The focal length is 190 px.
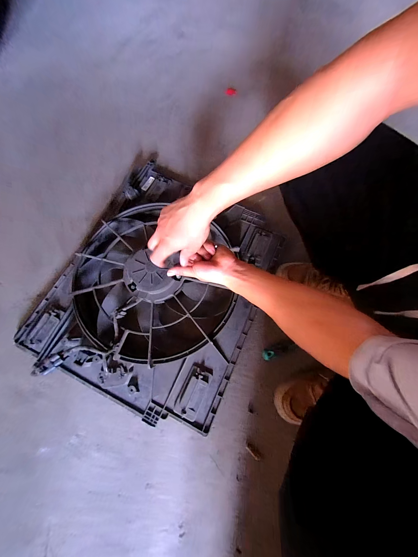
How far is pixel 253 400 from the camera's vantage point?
1.686 feet

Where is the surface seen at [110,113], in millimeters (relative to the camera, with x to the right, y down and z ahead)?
(-426, -714, 836)

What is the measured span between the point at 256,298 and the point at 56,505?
683mm

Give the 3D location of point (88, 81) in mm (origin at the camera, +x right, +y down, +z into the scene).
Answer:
(-572, -935, 916)

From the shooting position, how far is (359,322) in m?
0.263

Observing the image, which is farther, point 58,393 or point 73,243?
point 73,243

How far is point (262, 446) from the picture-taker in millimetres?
483

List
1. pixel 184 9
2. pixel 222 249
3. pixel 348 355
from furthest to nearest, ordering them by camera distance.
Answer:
1. pixel 184 9
2. pixel 222 249
3. pixel 348 355

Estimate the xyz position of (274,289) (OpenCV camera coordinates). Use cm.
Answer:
(11.4, 1.9, 33.5)

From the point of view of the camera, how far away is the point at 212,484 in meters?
0.474

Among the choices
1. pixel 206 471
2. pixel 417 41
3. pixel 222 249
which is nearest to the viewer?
pixel 417 41

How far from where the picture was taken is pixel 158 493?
467 millimetres

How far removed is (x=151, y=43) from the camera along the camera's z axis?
927 mm

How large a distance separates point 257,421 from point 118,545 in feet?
1.386

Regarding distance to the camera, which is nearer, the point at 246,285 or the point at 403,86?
the point at 403,86

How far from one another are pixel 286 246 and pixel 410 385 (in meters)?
0.470

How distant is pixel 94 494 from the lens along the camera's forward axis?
1.528 feet

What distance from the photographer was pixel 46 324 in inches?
21.22

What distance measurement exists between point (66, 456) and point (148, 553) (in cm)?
29.0

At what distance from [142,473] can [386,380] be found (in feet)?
1.912

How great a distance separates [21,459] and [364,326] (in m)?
0.807

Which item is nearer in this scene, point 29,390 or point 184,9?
point 29,390

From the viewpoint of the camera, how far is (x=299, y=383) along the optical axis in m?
0.480
